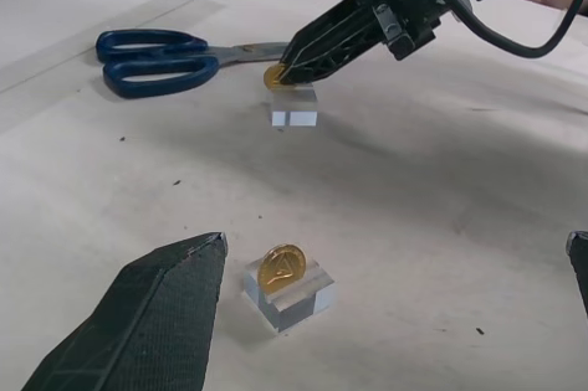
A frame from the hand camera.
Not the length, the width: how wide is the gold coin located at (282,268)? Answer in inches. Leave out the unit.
0.9
